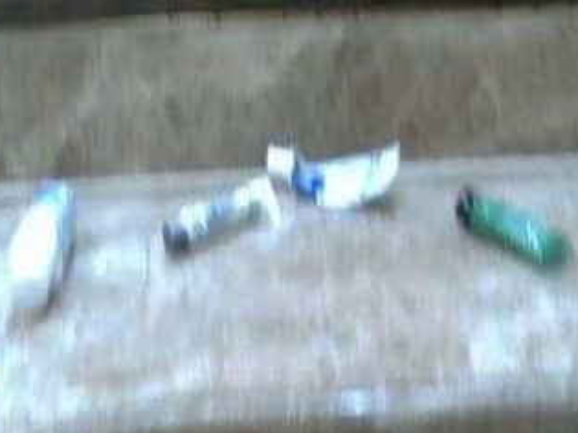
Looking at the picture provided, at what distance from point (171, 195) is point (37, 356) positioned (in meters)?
0.272

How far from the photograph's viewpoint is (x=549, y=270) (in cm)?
44.5

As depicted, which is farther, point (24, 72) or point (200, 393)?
point (24, 72)

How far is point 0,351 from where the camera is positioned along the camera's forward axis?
0.399m

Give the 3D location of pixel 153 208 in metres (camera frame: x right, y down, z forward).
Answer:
(-0.136, -0.005, 0.620)

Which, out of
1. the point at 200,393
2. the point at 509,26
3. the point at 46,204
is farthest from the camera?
the point at 509,26

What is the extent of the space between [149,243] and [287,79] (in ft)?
0.717

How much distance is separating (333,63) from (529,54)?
21.6 centimetres

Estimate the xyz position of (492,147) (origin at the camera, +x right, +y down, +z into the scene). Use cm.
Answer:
(23.4, -5.8, 67.7)

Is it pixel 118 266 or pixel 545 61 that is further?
pixel 545 61

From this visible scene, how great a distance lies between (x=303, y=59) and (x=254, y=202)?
164mm

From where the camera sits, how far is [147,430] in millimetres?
323

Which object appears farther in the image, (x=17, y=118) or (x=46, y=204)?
(x=17, y=118)

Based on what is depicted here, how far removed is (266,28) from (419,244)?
267mm

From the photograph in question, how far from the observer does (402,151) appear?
2.232 feet

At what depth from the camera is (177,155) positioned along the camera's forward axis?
69.2 centimetres

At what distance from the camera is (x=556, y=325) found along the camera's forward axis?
380 mm

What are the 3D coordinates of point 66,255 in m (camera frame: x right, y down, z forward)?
(-0.179, 0.025, 0.498)

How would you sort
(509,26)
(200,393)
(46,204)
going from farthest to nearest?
(509,26), (46,204), (200,393)

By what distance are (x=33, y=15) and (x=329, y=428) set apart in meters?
0.514

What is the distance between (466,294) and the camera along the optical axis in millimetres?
424

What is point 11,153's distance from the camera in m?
0.699

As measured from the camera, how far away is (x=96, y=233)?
570 mm
